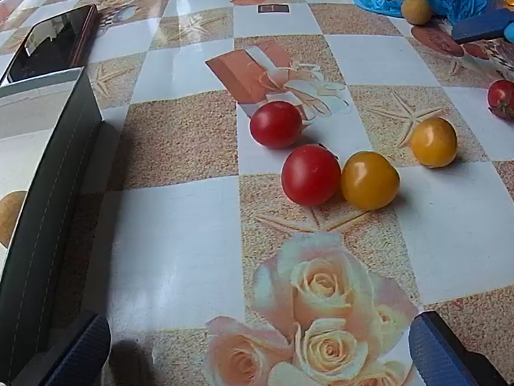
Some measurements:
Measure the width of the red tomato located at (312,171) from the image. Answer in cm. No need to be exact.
2 cm.
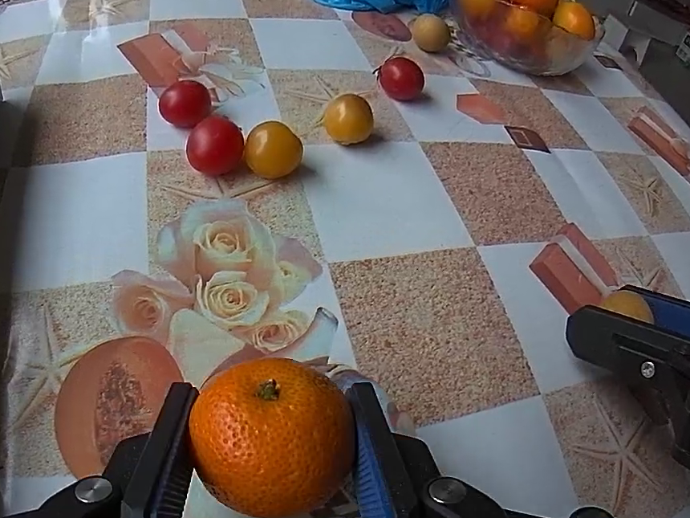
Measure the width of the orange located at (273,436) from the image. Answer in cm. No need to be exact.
3 cm.
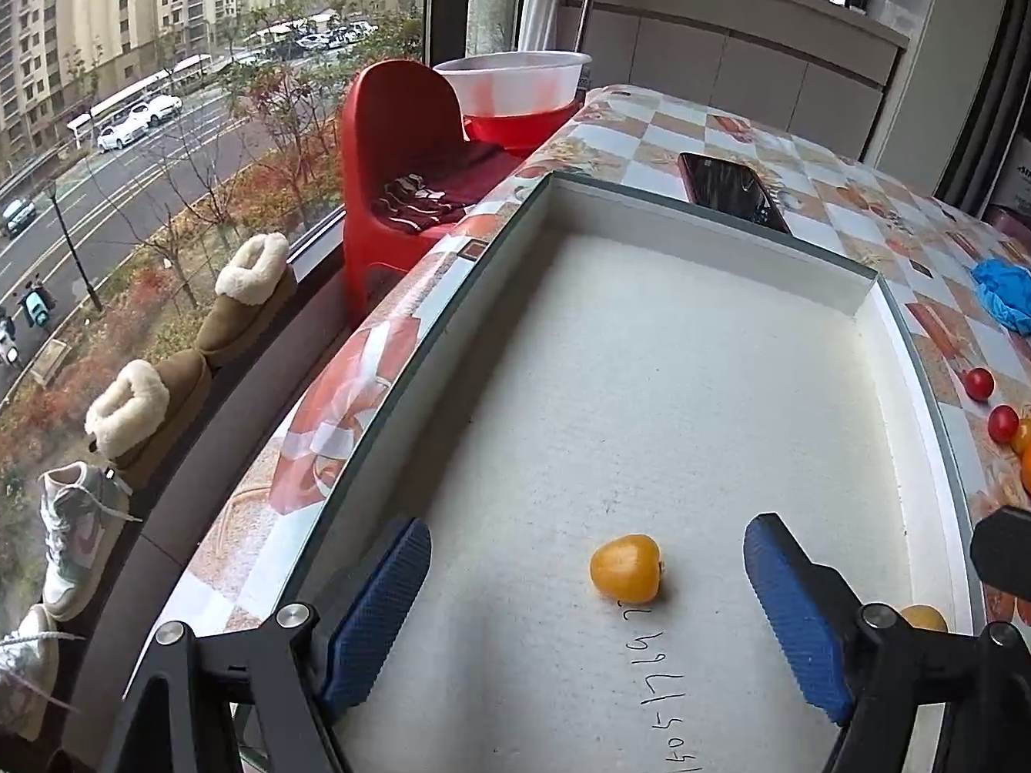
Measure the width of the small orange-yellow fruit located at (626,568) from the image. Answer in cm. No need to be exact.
2 cm.
